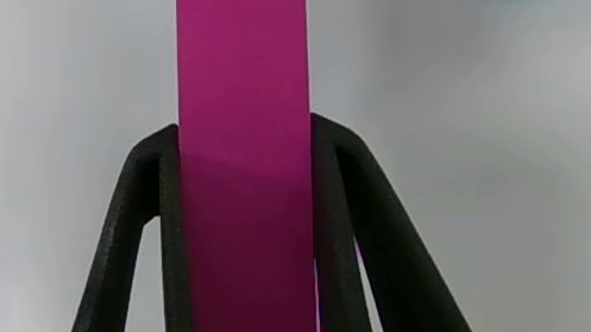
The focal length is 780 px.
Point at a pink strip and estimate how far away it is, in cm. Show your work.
Location: (243, 31)
Edges: (180, 144), (311, 140)
Apparent span = √((311 − 180)² + (144 − 140)²) = 131 px
Real span ≈ 2.0 cm
Distance = focal length × real span / apparent span = 780 × 2.0 / 131 = 11.9 cm
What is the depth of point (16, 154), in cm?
17.5
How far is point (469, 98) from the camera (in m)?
0.165
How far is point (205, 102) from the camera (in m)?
0.119
